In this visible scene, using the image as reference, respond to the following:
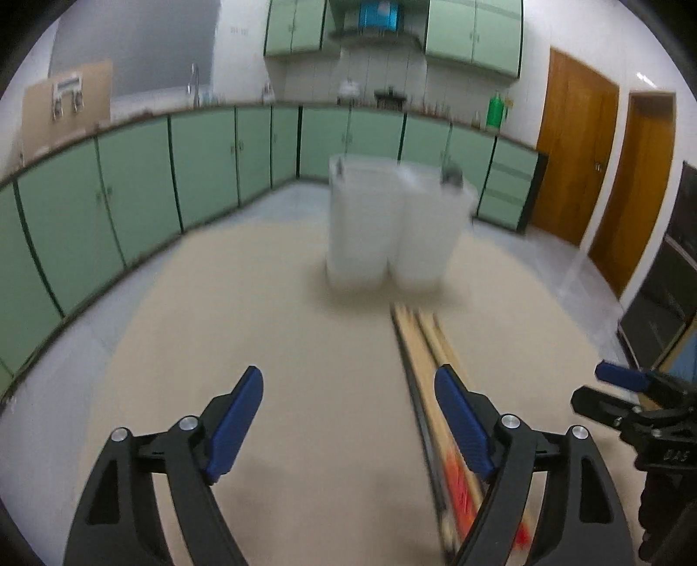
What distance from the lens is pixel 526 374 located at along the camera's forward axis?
0.21 meters

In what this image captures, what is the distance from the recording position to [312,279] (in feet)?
0.97

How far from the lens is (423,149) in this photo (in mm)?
1837

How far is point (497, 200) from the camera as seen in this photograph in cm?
183.4

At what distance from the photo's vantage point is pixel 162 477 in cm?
11.5

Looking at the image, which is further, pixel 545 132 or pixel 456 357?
pixel 545 132

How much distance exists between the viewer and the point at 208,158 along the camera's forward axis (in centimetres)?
128.9

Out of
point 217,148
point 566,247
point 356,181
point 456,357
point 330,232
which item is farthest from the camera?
point 566,247

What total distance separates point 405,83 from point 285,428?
279.9 centimetres

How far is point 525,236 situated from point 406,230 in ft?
7.63

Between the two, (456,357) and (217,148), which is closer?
(456,357)

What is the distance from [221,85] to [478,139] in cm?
214.9

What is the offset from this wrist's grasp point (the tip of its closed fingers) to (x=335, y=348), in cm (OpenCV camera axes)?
(-1.0, 1.0, 9.3)

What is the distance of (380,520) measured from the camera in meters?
0.12

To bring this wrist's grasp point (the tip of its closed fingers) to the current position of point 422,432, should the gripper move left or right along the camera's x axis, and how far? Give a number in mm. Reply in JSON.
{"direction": "right", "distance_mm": 53}

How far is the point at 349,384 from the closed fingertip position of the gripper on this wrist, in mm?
75

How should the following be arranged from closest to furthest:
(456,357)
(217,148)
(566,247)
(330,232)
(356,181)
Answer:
(356,181)
(456,357)
(330,232)
(217,148)
(566,247)

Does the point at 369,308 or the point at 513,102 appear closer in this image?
the point at 369,308

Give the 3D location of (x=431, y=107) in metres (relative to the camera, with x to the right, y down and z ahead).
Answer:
(0.699, -1.578, 1.744)

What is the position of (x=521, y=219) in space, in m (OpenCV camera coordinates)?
(1.445, -0.638, 1.827)

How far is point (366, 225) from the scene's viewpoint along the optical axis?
0.24 m

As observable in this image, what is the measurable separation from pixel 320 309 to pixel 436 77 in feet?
8.81

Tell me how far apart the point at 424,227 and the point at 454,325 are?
0.344 feet

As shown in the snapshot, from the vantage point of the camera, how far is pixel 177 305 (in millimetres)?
240

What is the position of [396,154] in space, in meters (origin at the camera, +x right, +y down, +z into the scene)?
(0.392, -1.158, 1.941)

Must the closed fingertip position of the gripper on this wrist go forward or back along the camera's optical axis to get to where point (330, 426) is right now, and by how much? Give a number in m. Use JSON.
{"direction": "forward", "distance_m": 0.039}

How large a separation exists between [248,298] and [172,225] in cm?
139.1
